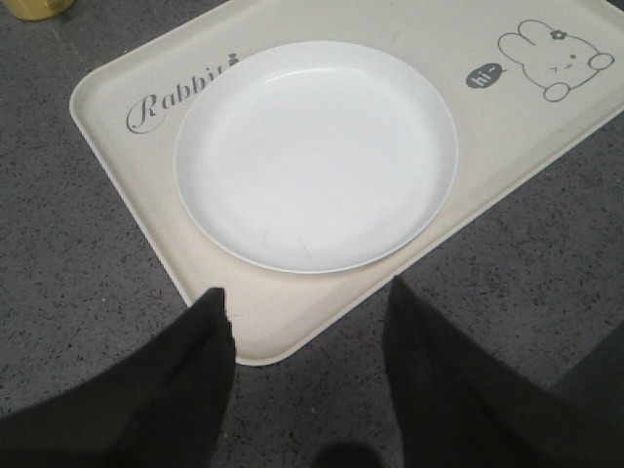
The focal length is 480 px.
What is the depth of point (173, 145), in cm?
34.3
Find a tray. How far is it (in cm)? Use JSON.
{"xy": [488, 54], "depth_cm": 36.1}
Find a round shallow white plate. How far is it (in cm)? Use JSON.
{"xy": [317, 150], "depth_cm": 33.0}
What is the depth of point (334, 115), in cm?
34.4
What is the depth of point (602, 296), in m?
0.27
